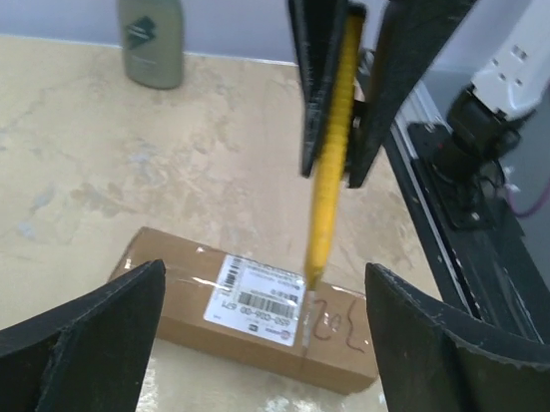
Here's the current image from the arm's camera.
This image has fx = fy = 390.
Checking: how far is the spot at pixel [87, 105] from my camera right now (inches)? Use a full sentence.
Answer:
The camera sees the spot at pixel [87, 105] at a depth of 20.3 in.
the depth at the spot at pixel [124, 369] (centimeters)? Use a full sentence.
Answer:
The spot at pixel [124, 369] lies at roughly 11.0 cm from the camera.
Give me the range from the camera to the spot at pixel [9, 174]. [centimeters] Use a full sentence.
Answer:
The depth of the spot at pixel [9, 174] is 43.3 cm.
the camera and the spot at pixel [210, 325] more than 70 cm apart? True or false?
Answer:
False.
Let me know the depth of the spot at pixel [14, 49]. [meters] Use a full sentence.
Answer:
In camera coordinates, the spot at pixel [14, 49] has a depth of 0.551 m.
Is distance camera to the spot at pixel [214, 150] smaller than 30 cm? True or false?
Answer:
False.
